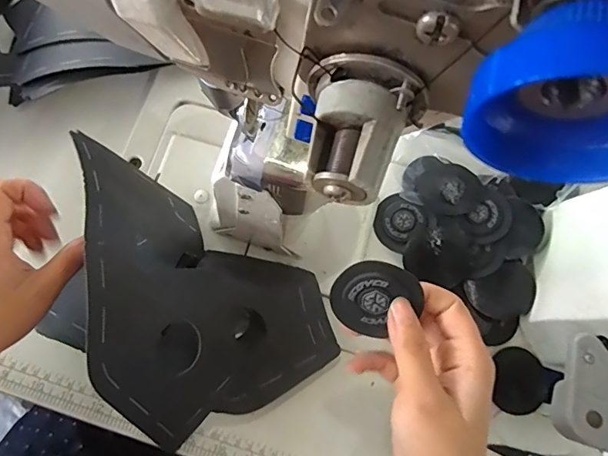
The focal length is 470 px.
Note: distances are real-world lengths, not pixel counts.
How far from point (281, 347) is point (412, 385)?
13.9 cm

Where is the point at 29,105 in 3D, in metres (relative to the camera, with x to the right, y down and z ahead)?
(-0.271, -0.122, 0.440)

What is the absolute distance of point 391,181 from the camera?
1.431ft

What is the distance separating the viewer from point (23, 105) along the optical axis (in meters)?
0.439

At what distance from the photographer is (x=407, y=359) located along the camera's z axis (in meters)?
0.258

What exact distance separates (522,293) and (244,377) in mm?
246

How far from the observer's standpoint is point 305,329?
1.228ft

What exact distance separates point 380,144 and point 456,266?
0.332 meters

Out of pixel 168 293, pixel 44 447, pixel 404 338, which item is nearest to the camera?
pixel 404 338

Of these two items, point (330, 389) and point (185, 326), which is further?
point (330, 389)

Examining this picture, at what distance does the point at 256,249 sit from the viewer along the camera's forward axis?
1.321 feet

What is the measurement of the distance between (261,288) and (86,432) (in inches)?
11.31

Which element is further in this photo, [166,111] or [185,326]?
[166,111]

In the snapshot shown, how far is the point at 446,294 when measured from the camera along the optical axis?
0.916ft

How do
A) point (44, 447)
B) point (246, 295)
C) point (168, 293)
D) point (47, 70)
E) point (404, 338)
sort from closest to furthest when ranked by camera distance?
point (404, 338) < point (168, 293) < point (246, 295) < point (47, 70) < point (44, 447)

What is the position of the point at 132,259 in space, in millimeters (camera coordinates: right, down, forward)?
(-114, 21, 302)

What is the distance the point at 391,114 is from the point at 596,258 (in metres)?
0.309

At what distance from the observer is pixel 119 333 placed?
0.910 ft

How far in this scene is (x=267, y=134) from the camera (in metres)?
0.249

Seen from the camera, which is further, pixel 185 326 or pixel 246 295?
pixel 246 295

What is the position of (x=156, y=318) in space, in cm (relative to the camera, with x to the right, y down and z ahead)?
(-9.7, 6.0, 30.1)

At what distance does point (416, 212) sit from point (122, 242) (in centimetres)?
25.1

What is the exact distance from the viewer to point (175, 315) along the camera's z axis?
12.26 inches
